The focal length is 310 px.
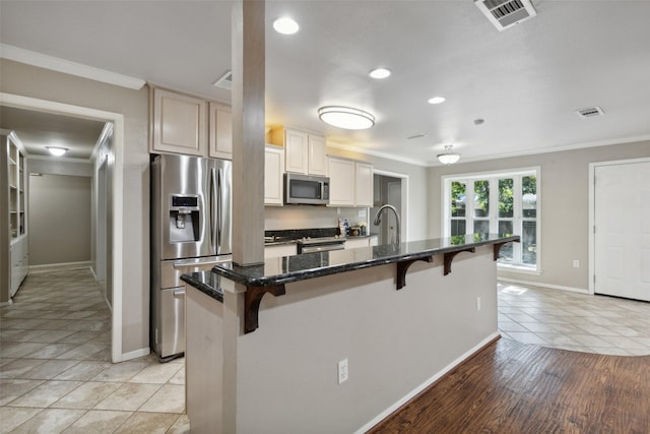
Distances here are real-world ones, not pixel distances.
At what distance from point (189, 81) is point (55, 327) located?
10.1 ft

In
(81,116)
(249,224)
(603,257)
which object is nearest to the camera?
(249,224)

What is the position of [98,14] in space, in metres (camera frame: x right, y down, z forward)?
(-1.33, -1.18, 1.80)

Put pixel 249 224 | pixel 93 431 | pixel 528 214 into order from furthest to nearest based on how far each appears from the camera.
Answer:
pixel 528 214 > pixel 93 431 > pixel 249 224

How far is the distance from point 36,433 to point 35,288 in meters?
4.58

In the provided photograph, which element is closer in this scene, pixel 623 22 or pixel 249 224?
pixel 249 224

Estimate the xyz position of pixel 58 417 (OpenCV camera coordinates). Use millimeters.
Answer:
(-1662, 1247, 1920)

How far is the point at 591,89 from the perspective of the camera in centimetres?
282

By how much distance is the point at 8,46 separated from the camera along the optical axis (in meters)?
2.13

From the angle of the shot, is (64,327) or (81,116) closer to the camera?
(81,116)

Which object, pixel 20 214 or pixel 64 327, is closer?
pixel 64 327

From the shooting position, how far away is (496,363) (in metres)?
2.51

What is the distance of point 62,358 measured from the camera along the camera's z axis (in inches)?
106

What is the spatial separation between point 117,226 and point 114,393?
50.7 inches

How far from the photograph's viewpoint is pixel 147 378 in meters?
2.38

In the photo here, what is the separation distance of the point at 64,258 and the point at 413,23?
8310mm

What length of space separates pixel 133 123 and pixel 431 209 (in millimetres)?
5845

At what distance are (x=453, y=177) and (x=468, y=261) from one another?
4347 mm

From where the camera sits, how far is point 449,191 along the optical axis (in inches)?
264

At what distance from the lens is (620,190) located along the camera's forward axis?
457 cm

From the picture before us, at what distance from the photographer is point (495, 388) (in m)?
2.13

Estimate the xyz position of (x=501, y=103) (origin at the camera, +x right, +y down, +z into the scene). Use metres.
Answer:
(1.81, -1.17, 3.17)

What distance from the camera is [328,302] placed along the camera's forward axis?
4.97 feet
